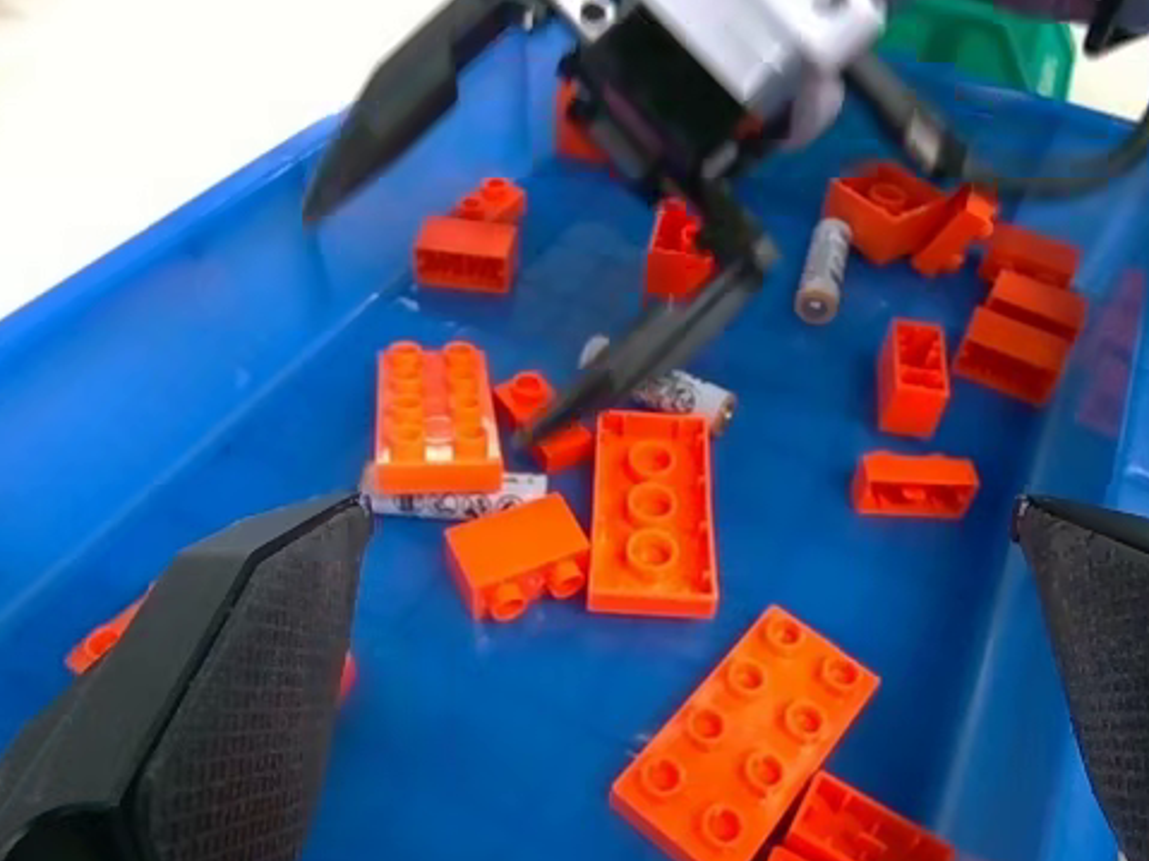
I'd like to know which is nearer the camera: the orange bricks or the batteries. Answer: The orange bricks
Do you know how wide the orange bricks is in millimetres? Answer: 28 millimetres
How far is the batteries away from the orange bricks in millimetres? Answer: 111 millimetres
